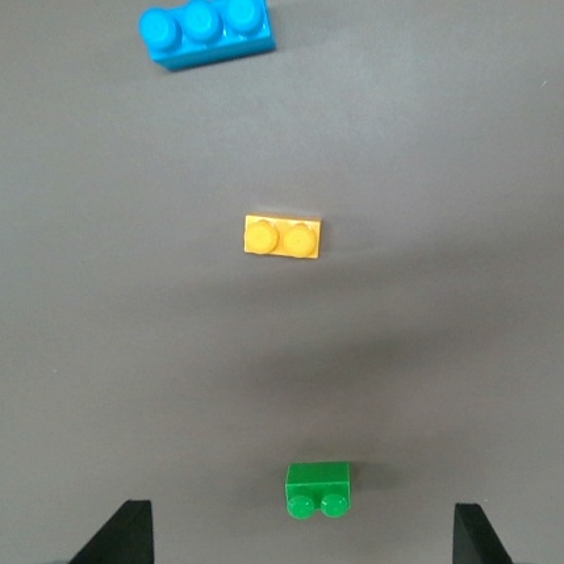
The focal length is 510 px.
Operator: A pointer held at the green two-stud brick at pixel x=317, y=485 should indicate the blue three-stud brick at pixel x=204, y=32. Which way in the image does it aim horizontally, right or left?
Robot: left
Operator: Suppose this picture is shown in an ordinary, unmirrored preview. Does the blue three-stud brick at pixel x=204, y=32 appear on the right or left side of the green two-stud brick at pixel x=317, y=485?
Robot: left
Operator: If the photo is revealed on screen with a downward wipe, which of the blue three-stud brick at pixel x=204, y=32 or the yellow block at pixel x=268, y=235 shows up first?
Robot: the blue three-stud brick
